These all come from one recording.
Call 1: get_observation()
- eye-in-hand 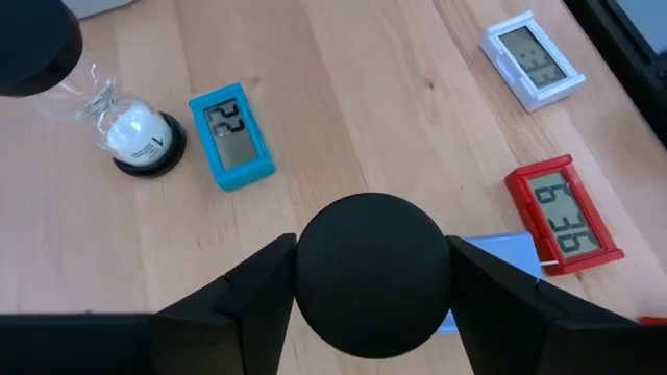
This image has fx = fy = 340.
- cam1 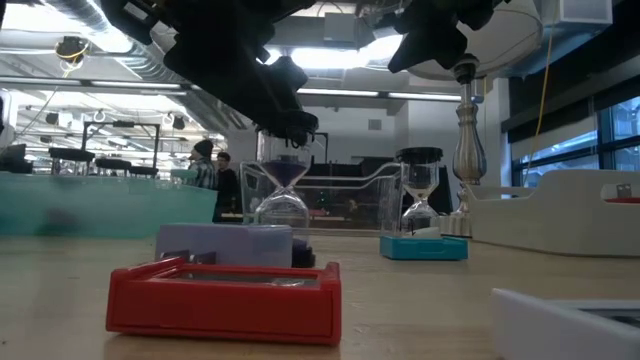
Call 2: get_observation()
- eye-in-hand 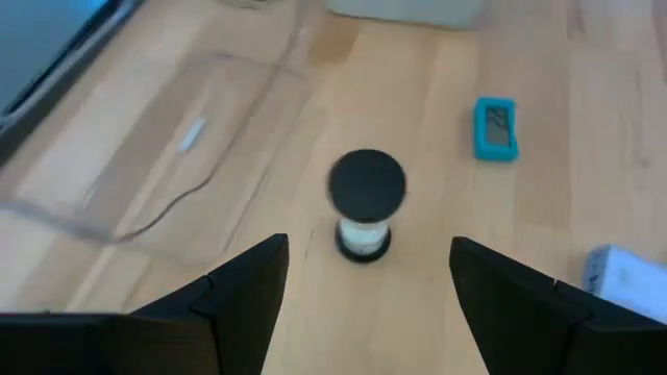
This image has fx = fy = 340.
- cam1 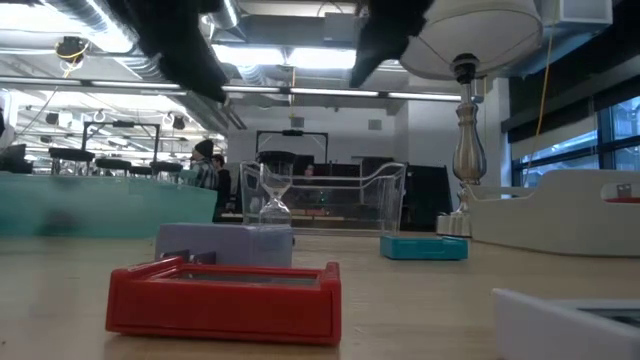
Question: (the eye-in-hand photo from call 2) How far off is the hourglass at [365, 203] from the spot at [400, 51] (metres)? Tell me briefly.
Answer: approx 0.258 meters

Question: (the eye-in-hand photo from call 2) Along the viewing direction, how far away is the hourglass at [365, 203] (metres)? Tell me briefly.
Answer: The camera is 0.194 meters from the hourglass at [365, 203].

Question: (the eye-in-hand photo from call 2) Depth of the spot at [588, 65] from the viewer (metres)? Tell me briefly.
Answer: That's 0.364 meters.

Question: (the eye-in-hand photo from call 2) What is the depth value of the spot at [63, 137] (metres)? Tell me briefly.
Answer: Approximately 0.342 meters.

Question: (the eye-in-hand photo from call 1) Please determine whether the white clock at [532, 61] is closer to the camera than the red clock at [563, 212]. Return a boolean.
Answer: false

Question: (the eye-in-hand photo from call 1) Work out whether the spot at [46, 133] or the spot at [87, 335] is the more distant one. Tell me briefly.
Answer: the spot at [46, 133]

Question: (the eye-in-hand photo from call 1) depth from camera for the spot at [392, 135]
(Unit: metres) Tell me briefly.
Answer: It's roughly 0.219 meters from the lens.

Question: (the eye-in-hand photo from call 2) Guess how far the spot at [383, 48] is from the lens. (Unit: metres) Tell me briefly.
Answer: Around 0.386 meters.

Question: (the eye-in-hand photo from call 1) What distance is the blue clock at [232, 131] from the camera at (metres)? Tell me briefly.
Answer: 0.209 meters, roughly.

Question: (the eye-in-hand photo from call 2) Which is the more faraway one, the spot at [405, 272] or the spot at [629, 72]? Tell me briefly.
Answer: The spot at [629, 72] is more distant.

